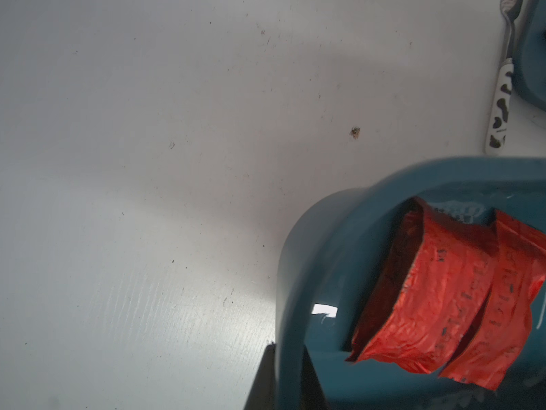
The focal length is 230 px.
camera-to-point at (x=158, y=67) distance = 19.1 cm
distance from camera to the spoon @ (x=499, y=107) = 24.1 cm
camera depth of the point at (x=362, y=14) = 22.1 cm
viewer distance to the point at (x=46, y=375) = 17.9 cm
